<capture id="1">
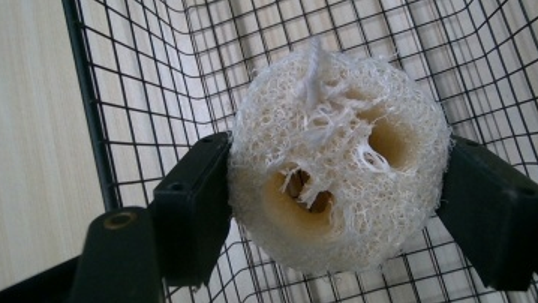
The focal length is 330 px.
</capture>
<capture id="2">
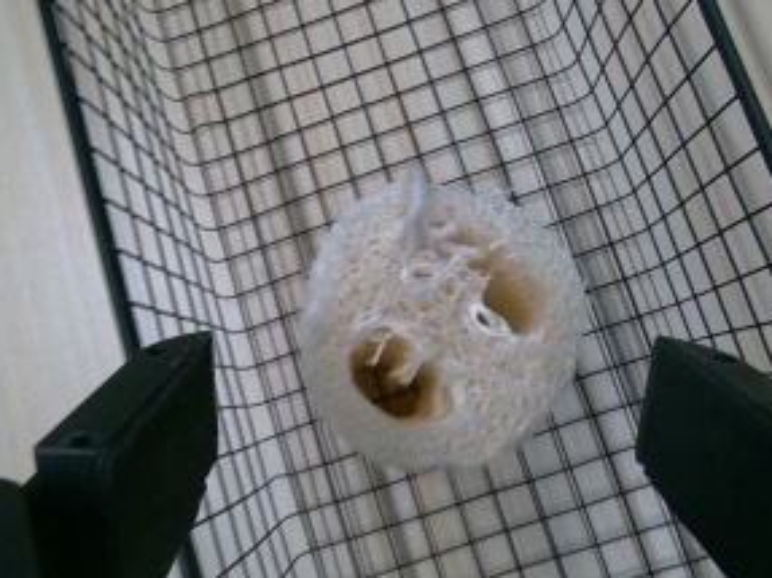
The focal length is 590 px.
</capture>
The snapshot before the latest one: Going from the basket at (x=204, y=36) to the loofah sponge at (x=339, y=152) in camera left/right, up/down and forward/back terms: 0.063 meters right, 0.057 meters down and 0.110 meters back.
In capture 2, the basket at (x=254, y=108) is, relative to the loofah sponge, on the left.
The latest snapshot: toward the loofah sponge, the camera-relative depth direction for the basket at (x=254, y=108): closer
